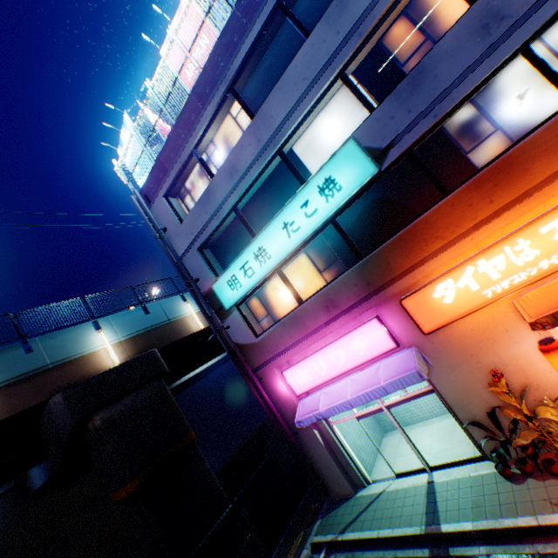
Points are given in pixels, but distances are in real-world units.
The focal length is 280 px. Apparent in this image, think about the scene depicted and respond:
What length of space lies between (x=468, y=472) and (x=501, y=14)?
37.5 feet

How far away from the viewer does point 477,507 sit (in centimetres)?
701

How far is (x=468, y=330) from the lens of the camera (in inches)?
299

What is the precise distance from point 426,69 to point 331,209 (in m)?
3.97

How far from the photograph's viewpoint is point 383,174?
780 cm

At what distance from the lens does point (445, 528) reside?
7035mm

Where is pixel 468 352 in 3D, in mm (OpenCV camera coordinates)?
(5228, 2031, 7691)

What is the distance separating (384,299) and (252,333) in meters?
5.56

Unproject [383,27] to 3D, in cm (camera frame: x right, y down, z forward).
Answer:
(277, -669, 743)

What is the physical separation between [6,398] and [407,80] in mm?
16043

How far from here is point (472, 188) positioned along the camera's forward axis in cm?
671

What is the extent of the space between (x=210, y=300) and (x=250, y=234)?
3.71 m

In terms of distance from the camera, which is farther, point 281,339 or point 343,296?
point 281,339

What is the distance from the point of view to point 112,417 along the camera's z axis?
1091cm

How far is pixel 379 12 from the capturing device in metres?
7.01

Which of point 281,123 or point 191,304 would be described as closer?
point 281,123

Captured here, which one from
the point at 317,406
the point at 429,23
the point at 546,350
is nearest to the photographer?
the point at 546,350

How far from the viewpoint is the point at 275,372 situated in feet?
36.6

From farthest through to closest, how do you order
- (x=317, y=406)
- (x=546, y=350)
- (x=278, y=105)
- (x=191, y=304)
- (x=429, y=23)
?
(x=191, y=304) > (x=317, y=406) > (x=278, y=105) > (x=429, y=23) > (x=546, y=350)

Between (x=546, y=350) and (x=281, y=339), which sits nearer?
(x=546, y=350)

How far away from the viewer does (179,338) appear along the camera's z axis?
15.6 meters

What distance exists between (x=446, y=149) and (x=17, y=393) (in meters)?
16.1

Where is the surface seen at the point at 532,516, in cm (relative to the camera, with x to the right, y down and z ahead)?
(552, 518, 609)
